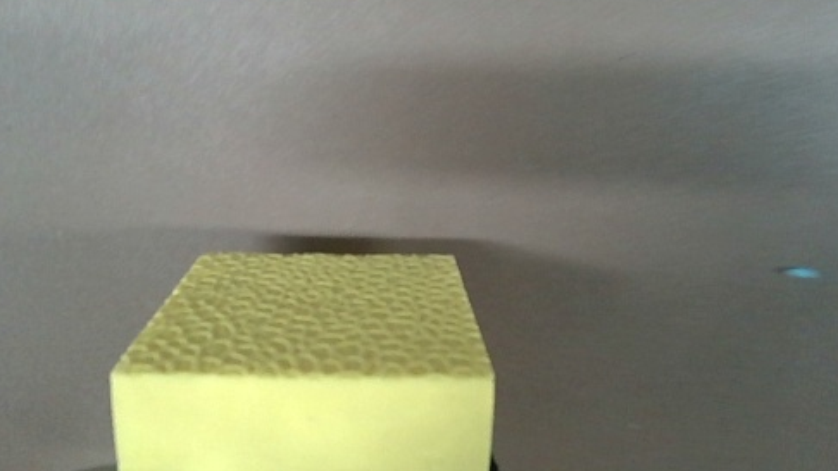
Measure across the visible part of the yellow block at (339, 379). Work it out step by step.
Actual size ≈ 6.0 cm
Edge pixels: (111, 378), (494, 380)
Apparent size = √((494 − 111)² + (380 − 378)²) = 383 px
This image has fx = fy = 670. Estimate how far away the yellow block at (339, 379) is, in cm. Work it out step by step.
Depth = focal length × actual size ÷ apparent size = 670 × 6.0 ÷ 383 = 10.5 cm
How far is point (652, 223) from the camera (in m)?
0.180
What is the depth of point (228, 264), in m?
0.155
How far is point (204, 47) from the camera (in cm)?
18.1
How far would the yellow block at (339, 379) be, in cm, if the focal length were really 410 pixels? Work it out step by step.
Depth = focal length × actual size ÷ apparent size = 410 × 6.0 ÷ 383 = 6.4 cm
